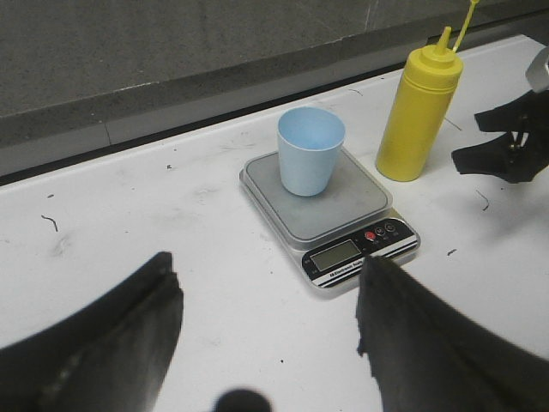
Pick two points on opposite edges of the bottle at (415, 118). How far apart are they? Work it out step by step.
Actual size ≈ 20.0 cm
Opposite edges: (394, 179), (448, 26)
Size in pixels = √((448 - 394)² + (179 - 26)²) = 162 px
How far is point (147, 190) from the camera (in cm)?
54.1
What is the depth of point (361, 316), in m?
0.115
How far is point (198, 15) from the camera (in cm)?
58.2
